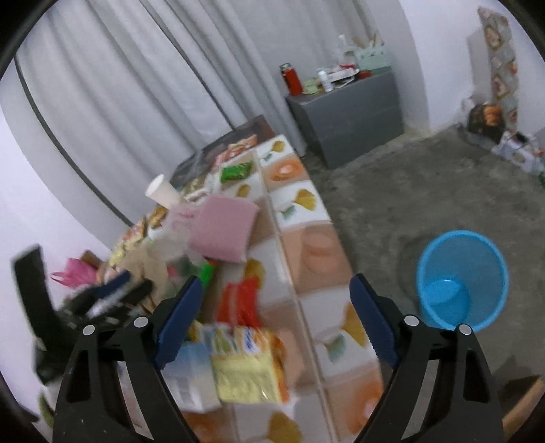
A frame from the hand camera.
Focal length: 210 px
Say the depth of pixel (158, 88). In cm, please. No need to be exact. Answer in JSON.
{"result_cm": 76}
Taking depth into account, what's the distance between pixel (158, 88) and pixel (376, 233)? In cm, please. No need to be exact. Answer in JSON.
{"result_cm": 122}
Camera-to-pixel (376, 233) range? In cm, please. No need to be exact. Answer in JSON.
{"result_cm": 71}
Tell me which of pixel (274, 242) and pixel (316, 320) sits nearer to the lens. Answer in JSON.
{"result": "pixel (316, 320)"}
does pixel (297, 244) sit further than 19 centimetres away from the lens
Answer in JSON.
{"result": true}
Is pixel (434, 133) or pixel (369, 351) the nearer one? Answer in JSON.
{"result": "pixel (369, 351)"}
